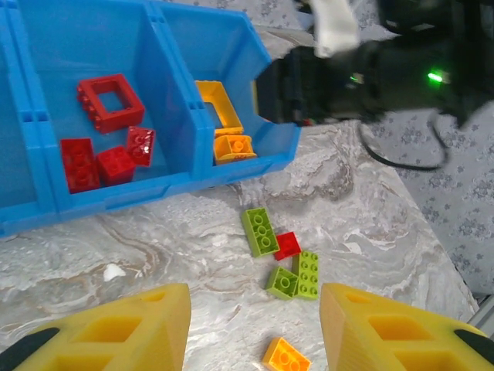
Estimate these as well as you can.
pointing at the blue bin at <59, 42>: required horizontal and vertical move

Relative to where the gripper currently aims, the blue bin at <59, 42> lies 24.1 centimetres to the left and 7.2 centimetres up.

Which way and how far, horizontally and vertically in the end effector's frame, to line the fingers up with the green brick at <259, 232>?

The in-plane displacement from the gripper axis to the green brick at <259, 232> amounts to 0.8 centimetres to the right and 16.7 centimetres down.

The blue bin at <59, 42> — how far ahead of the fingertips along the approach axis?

Ignoring sideways offset, the blue bin at <59, 42> is ahead of the fingertips along the tool axis by 33.7 centimetres.

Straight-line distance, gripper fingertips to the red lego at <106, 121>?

From the fingertips, the distance to the red lego at <106, 121> comes to 35.4 centimetres.

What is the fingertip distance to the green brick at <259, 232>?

The Euclidean distance from the gripper fingertips to the green brick at <259, 232> is 32.8 centimetres.

